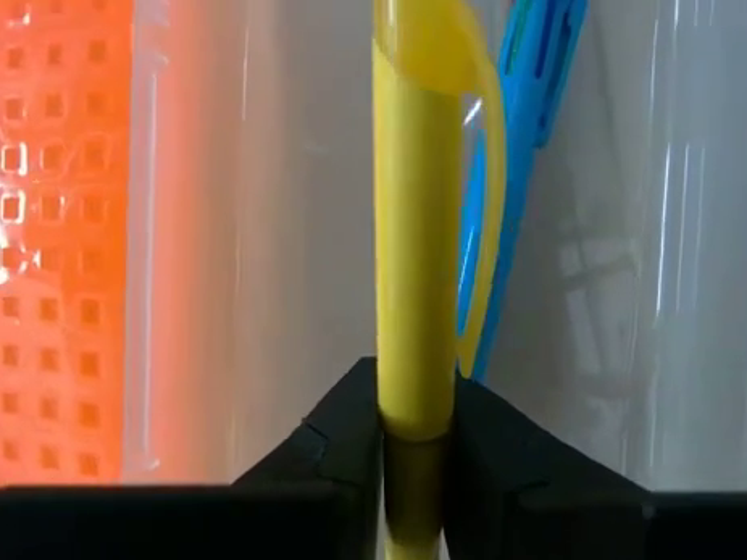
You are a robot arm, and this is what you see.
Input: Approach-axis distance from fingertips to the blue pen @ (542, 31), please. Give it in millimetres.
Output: 43 millimetres
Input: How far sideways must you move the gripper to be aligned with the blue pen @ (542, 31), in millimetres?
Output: 33 millimetres to the right
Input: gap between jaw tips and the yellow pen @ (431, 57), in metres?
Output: 0.069 metres
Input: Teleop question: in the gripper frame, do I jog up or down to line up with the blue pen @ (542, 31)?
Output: up
